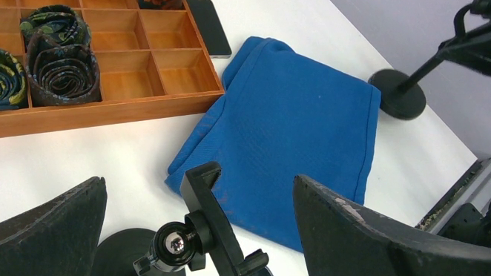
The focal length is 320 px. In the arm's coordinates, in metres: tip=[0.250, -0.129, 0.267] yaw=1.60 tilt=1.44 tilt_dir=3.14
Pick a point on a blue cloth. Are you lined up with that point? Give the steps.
Blue cloth: pixel (288, 125)
Spot straight below the gripper: (170, 223)
Error right in the image ≈ 0.203 m
Error up in the image ≈ 0.216 m
Image right, in the arm's axes = (cos(yaw), sin(yaw)) = (cos(1.60), sin(1.60)) = (-0.029, 1.000)
Image up, in the arm's axes = (-sin(yaw), cos(yaw)) = (-1.000, -0.029)
Move = error right × image right + error up × image up = 0.203 × (-0.029, 1.000) + 0.216 × (-1.000, -0.029) = (-0.222, 0.197) m
New position = tip + move = (0.250, -0.129) + (-0.222, 0.197) = (0.028, 0.068) m
Length of the move = √((-0.222)² + 0.197²) = 0.297 m
Lined up (within 0.02 m)? 0.297 ≥ 0.02, so no
